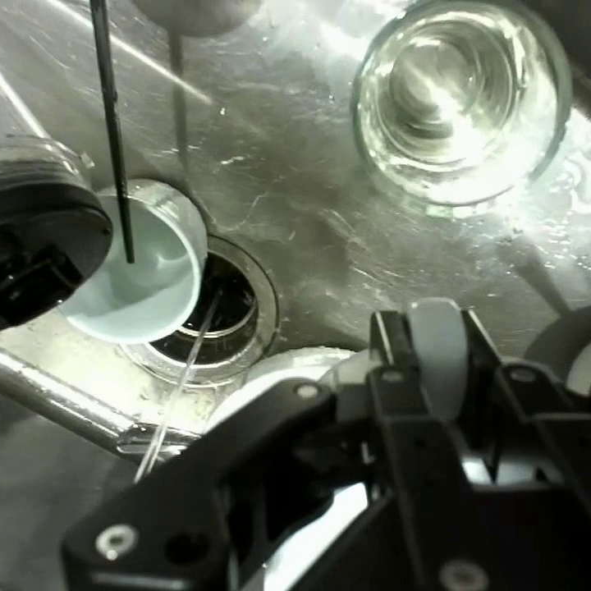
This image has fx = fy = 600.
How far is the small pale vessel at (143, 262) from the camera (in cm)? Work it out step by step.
Real size ≈ 9.8 cm
Edge pixels: (114, 343), (172, 186)
Apparent size = √((172 − 114)² + (343 − 186)²) = 167 px
Depth = focal length × real size / apparent size = 600 × 9.8 / 167 = 35.2 cm
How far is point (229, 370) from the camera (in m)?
0.435
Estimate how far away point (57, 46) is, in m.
0.353
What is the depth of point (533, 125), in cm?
26.8
